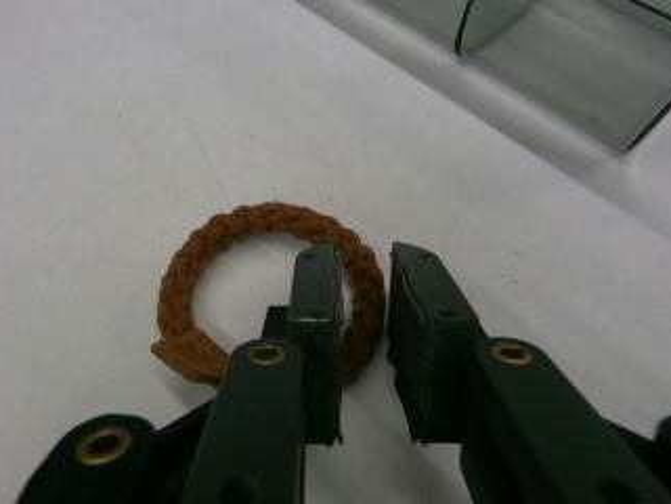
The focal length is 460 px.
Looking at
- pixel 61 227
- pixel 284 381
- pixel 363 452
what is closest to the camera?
pixel 284 381

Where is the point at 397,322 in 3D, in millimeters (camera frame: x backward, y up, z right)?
(-87, -13, 12)

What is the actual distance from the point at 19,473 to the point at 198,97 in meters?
0.112

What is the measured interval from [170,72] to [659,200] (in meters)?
0.157

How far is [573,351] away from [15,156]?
16.2cm

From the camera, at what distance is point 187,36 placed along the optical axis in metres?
0.162

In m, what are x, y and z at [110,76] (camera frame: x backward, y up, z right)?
(-0.151, 0.059, -0.076)

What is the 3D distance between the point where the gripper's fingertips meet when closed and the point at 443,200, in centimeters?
3.6

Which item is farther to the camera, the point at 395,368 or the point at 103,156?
the point at 103,156

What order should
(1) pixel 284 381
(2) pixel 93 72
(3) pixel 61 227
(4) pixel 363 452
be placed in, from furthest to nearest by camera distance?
(2) pixel 93 72 → (3) pixel 61 227 → (4) pixel 363 452 → (1) pixel 284 381

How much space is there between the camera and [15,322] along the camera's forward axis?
0.353ft

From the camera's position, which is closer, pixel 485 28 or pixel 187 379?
pixel 187 379

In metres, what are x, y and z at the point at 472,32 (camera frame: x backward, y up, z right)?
(-0.152, 0.073, 0.046)

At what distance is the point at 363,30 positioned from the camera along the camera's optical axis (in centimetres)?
16.6

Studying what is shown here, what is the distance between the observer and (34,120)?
14.0cm

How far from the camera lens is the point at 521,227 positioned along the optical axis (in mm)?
126

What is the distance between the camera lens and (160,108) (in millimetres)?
144

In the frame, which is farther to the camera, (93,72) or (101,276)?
(93,72)

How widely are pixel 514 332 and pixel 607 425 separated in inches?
2.33

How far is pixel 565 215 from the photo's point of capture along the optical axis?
0.422 feet

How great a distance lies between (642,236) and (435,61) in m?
0.086

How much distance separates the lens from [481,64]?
6.01 inches

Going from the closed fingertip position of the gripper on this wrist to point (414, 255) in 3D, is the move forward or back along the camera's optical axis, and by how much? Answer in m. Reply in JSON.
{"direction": "back", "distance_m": 0.023}

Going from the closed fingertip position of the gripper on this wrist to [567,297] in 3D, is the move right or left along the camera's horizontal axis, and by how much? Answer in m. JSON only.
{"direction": "right", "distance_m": 0.053}

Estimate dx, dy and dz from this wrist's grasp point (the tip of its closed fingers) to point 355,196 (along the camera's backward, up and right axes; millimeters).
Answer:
(-17, 22, 0)

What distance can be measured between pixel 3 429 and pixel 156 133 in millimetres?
88

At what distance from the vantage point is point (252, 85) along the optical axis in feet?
0.494
